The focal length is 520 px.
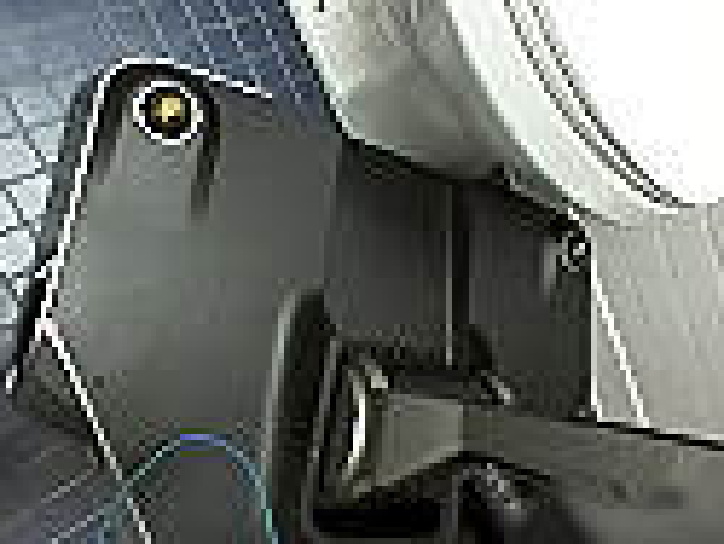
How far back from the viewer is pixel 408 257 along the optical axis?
2.012 ft

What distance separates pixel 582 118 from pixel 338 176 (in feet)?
0.84

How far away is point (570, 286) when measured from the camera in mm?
695

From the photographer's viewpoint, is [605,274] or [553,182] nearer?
[553,182]

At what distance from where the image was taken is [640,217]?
1.829ft

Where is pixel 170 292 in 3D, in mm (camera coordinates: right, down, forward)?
(-159, 17, 438)

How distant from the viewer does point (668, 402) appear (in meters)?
1.00

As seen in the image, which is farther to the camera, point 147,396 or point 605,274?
point 605,274

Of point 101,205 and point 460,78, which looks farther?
point 460,78

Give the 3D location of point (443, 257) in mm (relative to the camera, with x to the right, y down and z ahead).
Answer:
(101, -18, 640)

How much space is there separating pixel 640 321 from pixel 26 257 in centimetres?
99.5

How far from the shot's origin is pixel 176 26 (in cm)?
75.1

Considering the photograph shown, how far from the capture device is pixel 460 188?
2.171 feet

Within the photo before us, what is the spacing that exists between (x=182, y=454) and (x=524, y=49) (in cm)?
45.6

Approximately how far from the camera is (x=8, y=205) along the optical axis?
0.64 metres

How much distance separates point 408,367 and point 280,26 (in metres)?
0.61

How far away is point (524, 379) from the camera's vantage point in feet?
2.07

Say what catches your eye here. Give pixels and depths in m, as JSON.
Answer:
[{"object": "lid", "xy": [663, 83], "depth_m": 0.503}]
